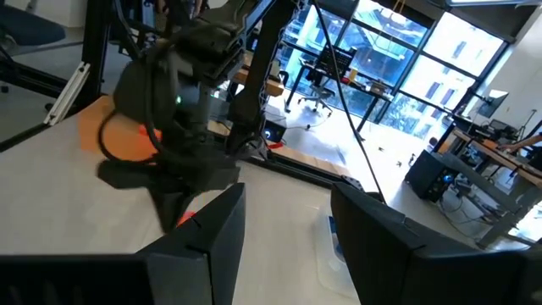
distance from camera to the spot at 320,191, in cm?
70.9 centimetres.
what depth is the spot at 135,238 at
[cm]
38.6 centimetres.
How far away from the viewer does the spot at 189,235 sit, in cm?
6.5 centimetres.
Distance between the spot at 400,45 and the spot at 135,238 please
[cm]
472.0 centimetres.
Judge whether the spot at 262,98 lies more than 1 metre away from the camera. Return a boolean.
False
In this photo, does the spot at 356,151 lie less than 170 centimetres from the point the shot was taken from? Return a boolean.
False
